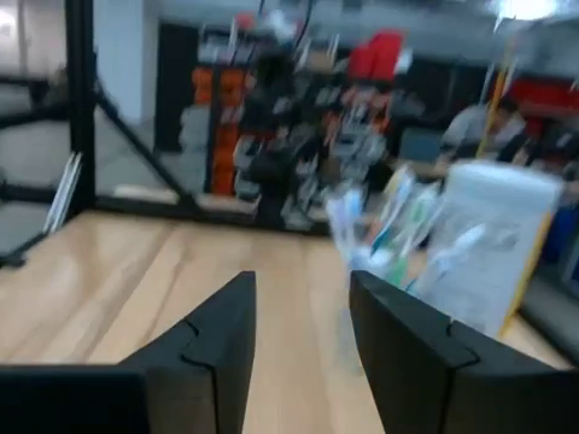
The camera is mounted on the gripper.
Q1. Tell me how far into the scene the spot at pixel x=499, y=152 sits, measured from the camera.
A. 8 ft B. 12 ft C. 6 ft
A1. A.

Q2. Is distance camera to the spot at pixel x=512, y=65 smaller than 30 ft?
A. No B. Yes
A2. B.

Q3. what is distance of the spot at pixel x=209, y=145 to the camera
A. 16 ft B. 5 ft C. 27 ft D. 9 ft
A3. D.

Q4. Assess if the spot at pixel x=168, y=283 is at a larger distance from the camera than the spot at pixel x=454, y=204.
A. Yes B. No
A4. A.

